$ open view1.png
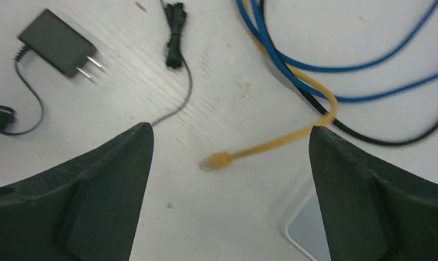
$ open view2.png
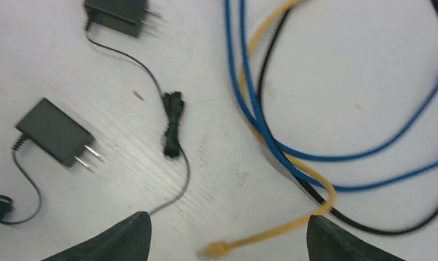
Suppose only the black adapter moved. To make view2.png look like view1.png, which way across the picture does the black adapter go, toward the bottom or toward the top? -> Toward the top.
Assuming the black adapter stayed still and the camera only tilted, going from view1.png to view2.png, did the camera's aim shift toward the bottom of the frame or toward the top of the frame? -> Toward the top of the frame.
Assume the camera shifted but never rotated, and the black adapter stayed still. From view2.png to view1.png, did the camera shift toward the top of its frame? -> No.
